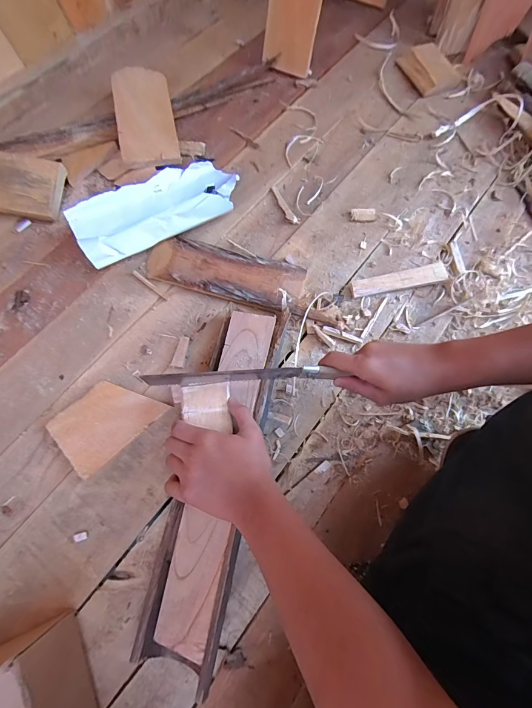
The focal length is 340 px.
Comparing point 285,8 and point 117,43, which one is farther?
point 117,43

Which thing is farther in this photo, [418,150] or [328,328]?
[418,150]

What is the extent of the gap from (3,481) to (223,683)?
0.36 meters

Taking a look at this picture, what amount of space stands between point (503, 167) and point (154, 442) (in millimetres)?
762

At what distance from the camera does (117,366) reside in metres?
0.49

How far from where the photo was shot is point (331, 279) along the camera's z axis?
54.5 cm

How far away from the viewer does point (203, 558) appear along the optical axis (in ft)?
1.22

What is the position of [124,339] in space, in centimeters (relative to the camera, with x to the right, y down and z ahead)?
(-21.1, -2.2, 50.5)

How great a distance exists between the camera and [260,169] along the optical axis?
61.0 cm

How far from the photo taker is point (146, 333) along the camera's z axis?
510 millimetres

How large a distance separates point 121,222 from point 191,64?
449 millimetres

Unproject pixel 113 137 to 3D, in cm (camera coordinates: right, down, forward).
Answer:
(-26.9, -38.2, 59.7)

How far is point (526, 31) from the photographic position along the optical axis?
665 millimetres

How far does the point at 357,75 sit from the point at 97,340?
723 millimetres

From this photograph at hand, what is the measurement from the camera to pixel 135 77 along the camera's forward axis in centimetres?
60.9

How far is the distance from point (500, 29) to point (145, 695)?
1.20 meters

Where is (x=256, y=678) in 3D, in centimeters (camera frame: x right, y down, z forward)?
(-1.1, 37.2, 38.9)

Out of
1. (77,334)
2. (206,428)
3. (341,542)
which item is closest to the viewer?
(206,428)

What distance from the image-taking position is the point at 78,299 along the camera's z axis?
51.6 cm

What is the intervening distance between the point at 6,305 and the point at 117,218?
0.21 metres

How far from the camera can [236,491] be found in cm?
34.1

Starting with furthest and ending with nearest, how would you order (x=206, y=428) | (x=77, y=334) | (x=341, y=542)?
(x=77, y=334) > (x=341, y=542) > (x=206, y=428)

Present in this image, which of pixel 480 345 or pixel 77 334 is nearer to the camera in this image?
pixel 480 345
